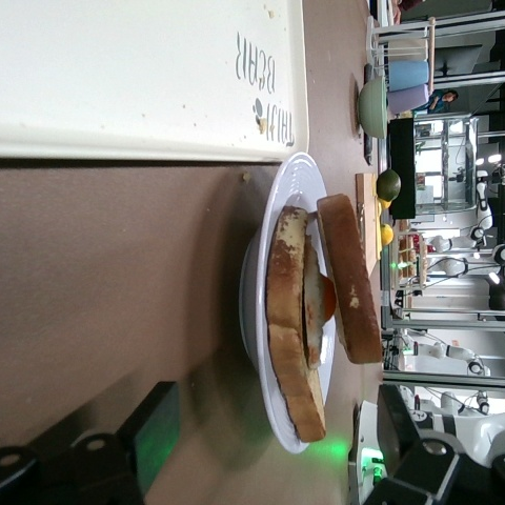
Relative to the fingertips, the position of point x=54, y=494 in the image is lower.
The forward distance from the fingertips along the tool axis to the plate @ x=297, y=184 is 14.6 centimetres.
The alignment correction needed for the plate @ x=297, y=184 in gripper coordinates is 0.5 centimetres to the right and 10.3 centimetres up.
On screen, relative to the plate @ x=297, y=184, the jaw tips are lower.
